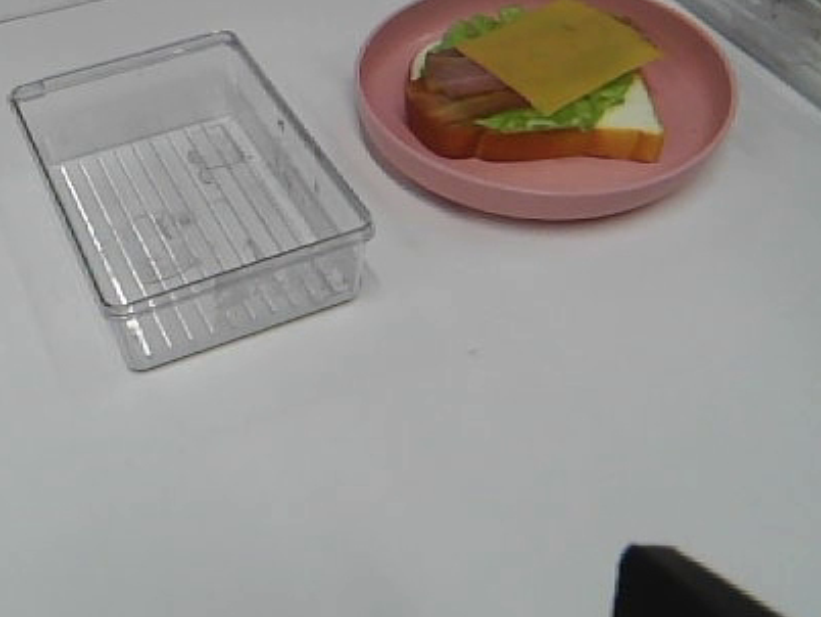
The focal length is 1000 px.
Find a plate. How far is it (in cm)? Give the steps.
Pixel: (691, 78)
Opposite edges: (358, 99), (736, 99)
Apparent span = 736 - 358 = 378 px
Physical span ~ 20.4 cm
Distance = focal length * physical span / apparent span = 1000 * 20.4 / 378 = 54.0 cm
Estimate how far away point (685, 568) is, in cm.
10.9
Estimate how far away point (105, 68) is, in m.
0.561
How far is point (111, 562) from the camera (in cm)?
40.9
